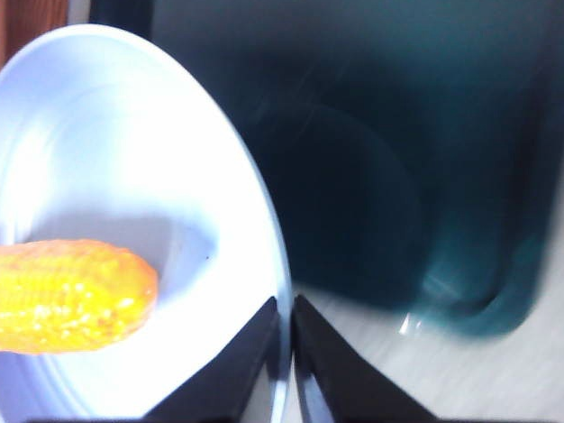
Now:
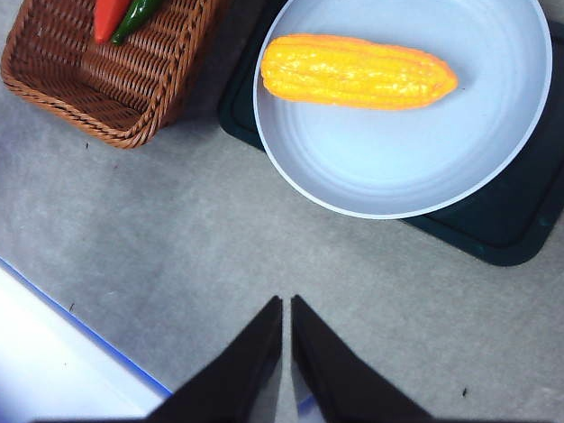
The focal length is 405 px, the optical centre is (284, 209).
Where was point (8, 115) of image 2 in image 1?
out of view
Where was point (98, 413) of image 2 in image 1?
out of view
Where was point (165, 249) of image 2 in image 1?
hidden
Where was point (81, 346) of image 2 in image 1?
out of view
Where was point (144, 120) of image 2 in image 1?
out of view
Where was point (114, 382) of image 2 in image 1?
out of view
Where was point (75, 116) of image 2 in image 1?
out of view
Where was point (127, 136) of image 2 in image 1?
out of view
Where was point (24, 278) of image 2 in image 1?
out of view
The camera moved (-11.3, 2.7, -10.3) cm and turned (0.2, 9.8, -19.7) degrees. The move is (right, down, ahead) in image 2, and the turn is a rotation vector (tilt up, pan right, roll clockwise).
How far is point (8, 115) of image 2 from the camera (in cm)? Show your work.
Match in image 1: out of view, so can't triangulate
Estimated depth: about 44.9 cm
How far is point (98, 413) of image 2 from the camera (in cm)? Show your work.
Match in image 1: out of view, so can't triangulate
Estimated depth: about 36.4 cm
